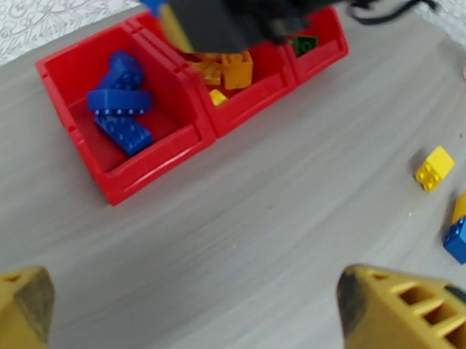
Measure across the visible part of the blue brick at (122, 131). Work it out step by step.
True size ≈ 3.1 cm
Edges: (113, 141), (133, 120)
Apparent size = √((133 - 113)² + (141 - 120)²) = 29 px
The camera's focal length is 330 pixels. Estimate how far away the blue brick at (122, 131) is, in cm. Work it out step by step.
Distance = focal length · true size / apparent size = 330 · 3.1 / 29 = 35.3 cm
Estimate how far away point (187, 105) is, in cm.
31.8
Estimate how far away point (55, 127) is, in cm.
38.0
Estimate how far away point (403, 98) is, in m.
0.383
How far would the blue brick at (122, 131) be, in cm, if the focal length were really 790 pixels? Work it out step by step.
Distance = focal length · true size / apparent size = 790 · 3.1 / 29 = 84.4 cm
